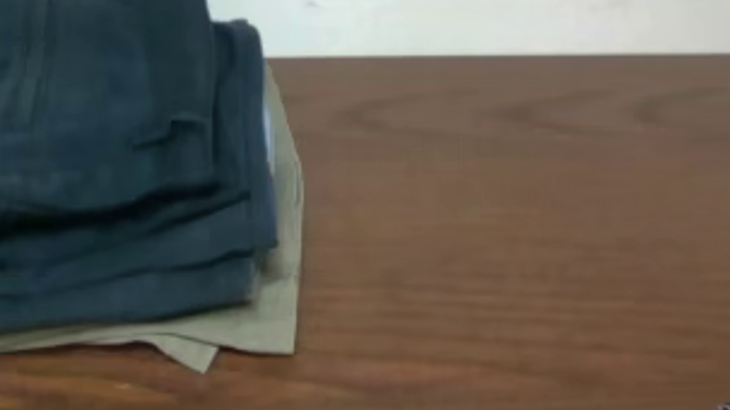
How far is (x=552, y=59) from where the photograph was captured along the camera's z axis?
0.62 meters

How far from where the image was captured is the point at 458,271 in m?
0.39

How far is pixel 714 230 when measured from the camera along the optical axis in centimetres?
43.2

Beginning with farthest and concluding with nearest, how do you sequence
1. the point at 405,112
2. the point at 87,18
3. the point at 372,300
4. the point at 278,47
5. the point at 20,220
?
the point at 278,47 > the point at 405,112 > the point at 87,18 > the point at 372,300 > the point at 20,220

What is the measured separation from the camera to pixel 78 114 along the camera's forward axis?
1.196ft

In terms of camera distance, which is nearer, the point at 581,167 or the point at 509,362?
the point at 509,362

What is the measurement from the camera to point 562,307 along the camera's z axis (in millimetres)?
375

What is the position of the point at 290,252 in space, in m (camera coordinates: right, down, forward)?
(-0.036, 0.022, 0.378)

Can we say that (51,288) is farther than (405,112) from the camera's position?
No

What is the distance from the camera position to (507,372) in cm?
34.0

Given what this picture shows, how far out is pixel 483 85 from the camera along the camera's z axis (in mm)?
573

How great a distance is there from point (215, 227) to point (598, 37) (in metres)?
0.40

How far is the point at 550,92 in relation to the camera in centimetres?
56.9

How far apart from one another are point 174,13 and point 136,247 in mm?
163

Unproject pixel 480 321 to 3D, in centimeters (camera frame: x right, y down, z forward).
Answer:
(5.2, 5.3, 36.5)

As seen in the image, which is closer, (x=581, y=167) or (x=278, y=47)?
(x=581, y=167)

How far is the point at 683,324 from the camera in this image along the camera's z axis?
14.56 inches

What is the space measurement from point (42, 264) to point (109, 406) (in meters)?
0.06

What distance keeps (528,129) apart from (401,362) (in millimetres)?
235

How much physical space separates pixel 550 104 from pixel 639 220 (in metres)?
0.14

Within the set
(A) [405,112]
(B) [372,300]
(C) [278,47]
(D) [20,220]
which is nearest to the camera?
(D) [20,220]

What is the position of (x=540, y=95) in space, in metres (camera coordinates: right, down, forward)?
(0.125, -0.079, 0.564)

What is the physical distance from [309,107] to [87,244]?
239 millimetres
